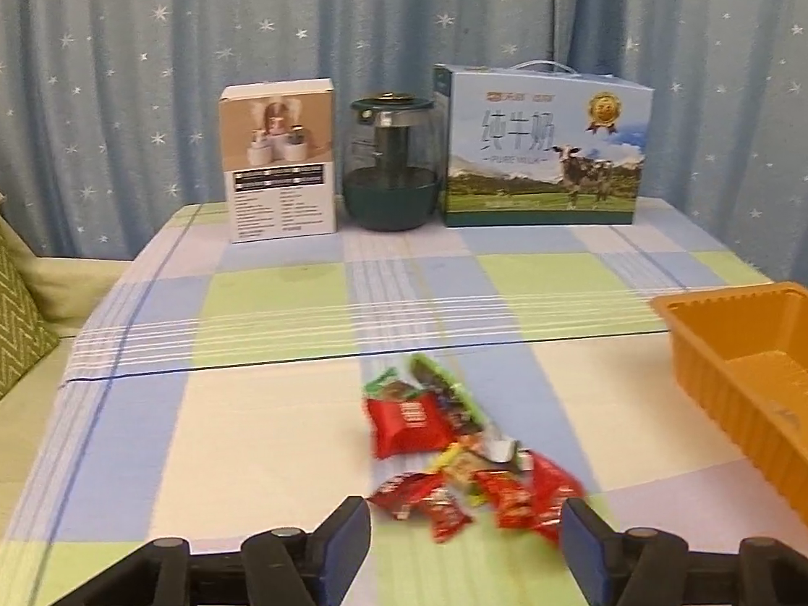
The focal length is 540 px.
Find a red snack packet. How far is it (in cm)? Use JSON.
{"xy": [406, 426], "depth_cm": 34.6}
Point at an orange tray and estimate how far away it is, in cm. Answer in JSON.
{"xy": [772, 360], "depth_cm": 48.3}
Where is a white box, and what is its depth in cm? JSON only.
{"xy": [273, 125], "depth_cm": 54.9}
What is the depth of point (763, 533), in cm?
31.7
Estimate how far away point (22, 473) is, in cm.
68.0
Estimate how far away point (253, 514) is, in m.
0.31
